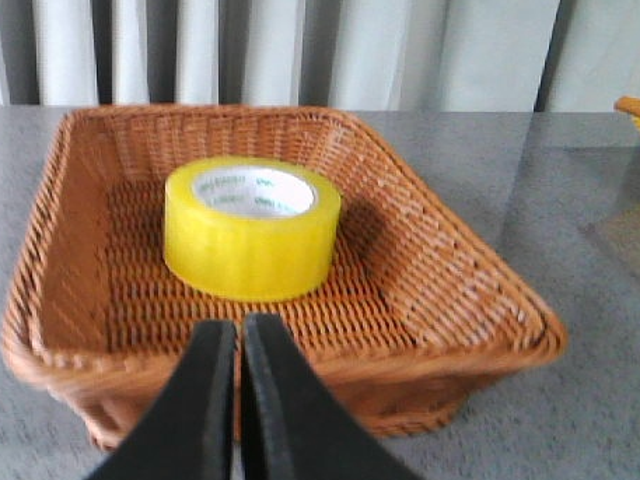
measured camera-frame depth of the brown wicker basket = 39 cm
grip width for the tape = 10 cm
